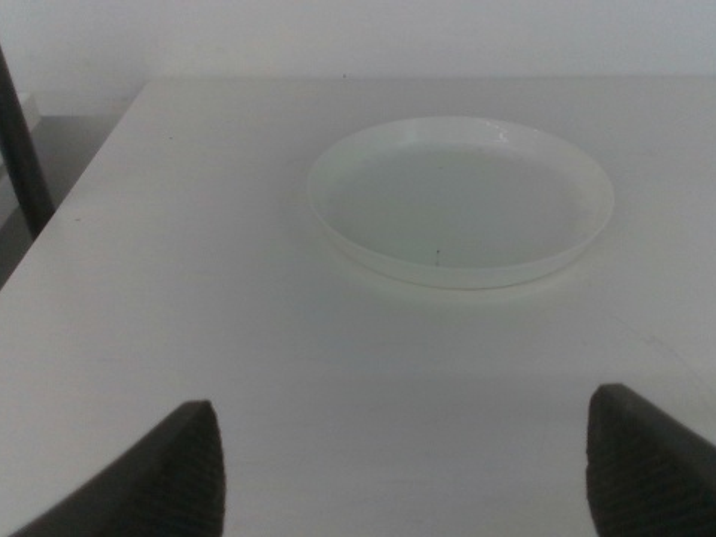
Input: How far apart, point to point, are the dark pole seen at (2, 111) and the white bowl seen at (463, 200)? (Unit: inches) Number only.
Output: 10.6
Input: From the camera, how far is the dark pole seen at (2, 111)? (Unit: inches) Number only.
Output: 15.3
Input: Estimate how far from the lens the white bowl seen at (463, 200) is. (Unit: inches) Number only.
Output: 16.5
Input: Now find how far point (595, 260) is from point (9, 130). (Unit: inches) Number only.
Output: 13.3
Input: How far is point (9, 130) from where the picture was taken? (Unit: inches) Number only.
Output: 15.6
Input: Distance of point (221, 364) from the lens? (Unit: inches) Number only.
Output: 12.4
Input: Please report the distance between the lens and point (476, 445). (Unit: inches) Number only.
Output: 10.6
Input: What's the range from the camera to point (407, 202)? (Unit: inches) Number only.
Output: 16.5
